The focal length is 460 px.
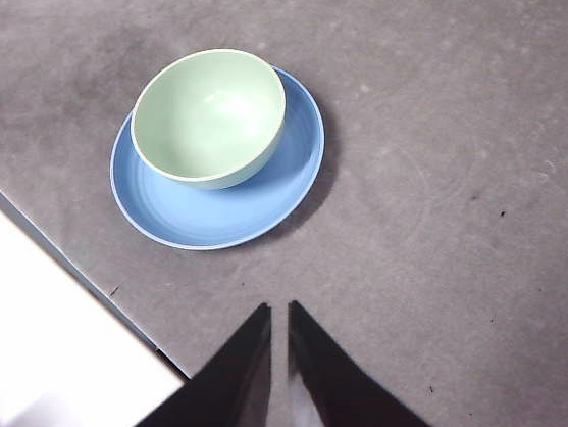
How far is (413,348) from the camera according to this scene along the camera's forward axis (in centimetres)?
34.2

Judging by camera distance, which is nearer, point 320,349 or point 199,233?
point 320,349

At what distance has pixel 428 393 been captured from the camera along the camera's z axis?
0.329 meters

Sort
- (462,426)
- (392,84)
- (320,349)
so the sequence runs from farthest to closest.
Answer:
(392,84) → (462,426) → (320,349)

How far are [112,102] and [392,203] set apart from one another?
12.39 inches

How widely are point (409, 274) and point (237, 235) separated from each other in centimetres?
14.3

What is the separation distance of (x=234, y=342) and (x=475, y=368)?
287 millimetres

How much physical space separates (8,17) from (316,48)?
1.336 ft

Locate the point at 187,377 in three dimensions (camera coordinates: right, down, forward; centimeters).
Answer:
(-7.6, 12.9, 36.2)

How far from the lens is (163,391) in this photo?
14.15 inches

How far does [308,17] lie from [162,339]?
1.174ft

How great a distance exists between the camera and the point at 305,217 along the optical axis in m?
0.397

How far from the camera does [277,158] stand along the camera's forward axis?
418 millimetres

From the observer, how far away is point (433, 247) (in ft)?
1.209

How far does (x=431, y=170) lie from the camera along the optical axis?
396mm

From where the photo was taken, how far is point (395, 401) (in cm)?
7.7

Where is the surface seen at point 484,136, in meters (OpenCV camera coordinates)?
(0.174, -0.067, 0.401)

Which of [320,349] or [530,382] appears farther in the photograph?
[530,382]

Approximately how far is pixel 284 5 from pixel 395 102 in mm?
181

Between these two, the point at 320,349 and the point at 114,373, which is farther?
the point at 114,373

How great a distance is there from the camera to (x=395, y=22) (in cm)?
47.1

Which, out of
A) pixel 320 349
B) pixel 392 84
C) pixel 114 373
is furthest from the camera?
pixel 392 84

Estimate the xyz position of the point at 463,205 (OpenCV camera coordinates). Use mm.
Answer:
(147, -6, 379)
